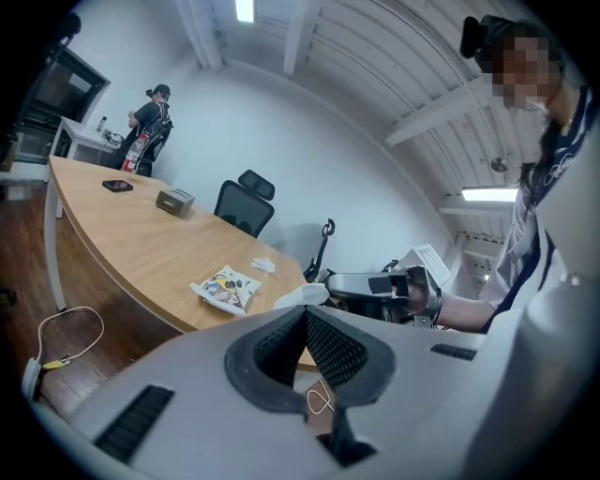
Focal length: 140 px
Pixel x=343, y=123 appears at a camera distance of 167 centimeters.
